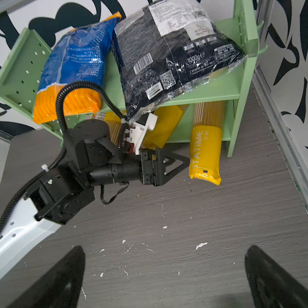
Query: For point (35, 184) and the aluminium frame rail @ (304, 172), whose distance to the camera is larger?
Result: The aluminium frame rail @ (304, 172) is the farther one.
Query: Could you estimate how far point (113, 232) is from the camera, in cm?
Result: Somewhere near 55.8 cm.
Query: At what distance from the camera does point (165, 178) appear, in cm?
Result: Roughly 32.3 cm from the viewpoint.
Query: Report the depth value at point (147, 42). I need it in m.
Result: It's about 0.315 m away.
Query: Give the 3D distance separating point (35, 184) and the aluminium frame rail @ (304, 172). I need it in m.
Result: They're about 0.633 m apart.
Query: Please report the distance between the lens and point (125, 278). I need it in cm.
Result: 49.6 cm or so.
